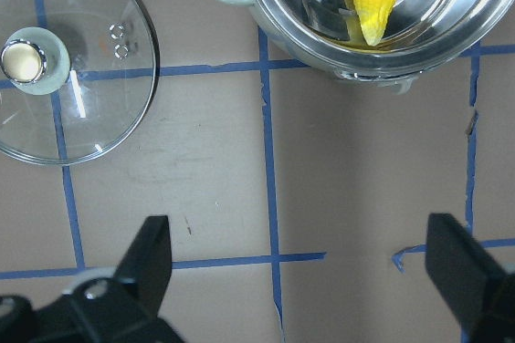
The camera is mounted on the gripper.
(1) In this wrist-cam shot, is the lid at column 63, row 46 right of the fingers?
A: Yes
B: No
Solution: B
(2) How far above or below the gripper's pointing line does the lid at column 63, row 46 sit in the in-hand camera?
A: up 0.057 m
B: down 0.057 m
Solution: A
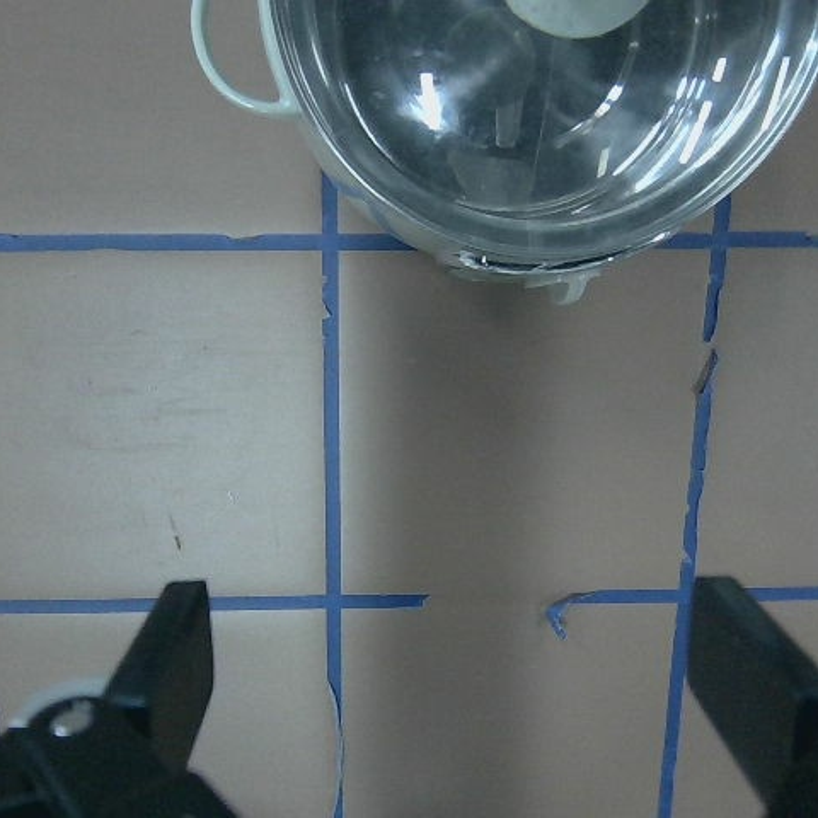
(3) In this wrist-cam shot, is the lid at column 530, row 144 right of the fingers?
A: No
B: Yes
Solution: B
(4) How far above or below the gripper's pointing line does the lid at column 530, row 144 sit in the in-hand camera?
A: down 0.121 m
B: up 0.121 m
Solution: B
